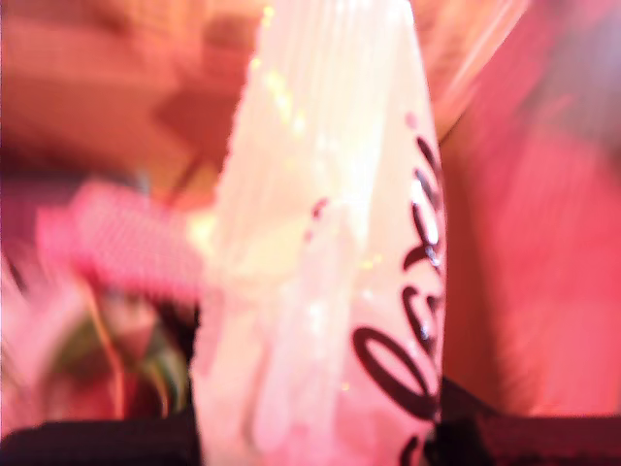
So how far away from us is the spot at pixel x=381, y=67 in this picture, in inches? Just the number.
2.8
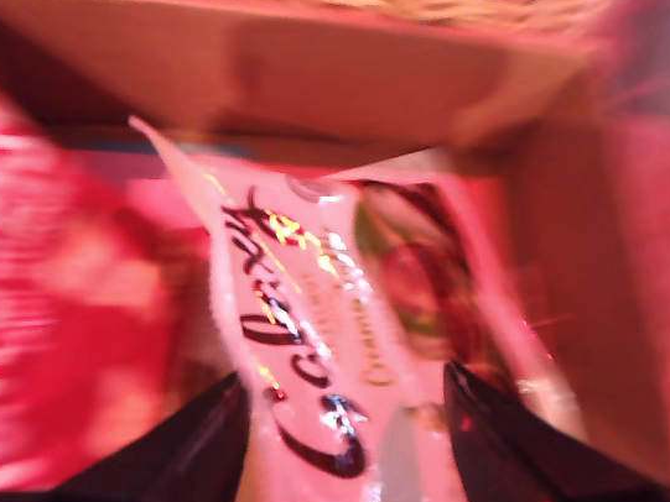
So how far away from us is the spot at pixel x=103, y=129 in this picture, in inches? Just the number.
8.1
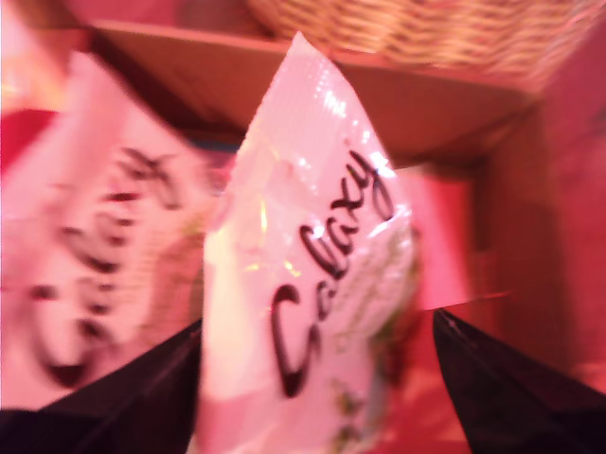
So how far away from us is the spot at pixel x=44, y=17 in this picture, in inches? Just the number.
6.5
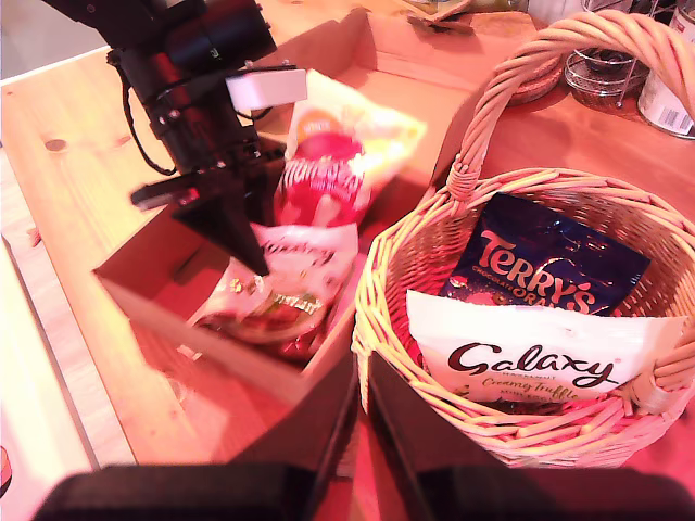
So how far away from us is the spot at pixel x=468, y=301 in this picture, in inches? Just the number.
13.2
